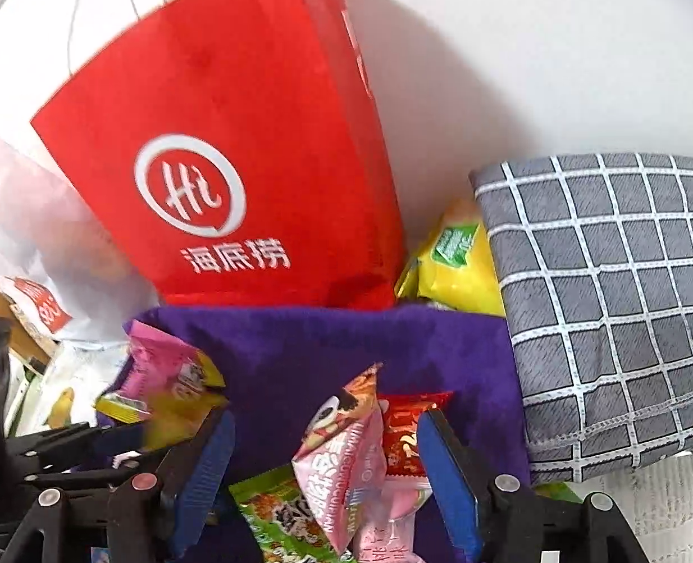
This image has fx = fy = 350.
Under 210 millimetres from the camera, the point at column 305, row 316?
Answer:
No
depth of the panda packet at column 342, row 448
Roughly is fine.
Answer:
Along the camera's viewing axis, the panda packet at column 342, row 448 is 149 millimetres out.
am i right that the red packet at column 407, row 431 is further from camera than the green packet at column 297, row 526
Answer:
Yes
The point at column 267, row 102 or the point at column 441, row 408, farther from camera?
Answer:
Comparing the point at column 441, row 408 and the point at column 267, row 102, the more distant object is the point at column 441, row 408.
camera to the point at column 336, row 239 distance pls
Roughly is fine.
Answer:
The camera depth at the point at column 336, row 239 is 225 millimetres.
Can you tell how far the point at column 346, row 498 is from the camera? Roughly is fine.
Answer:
From the viewpoint of this photo, the point at column 346, row 498 is 142 millimetres away.
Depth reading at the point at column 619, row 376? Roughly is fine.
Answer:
The point at column 619, row 376 has a depth from the camera of 164 millimetres.
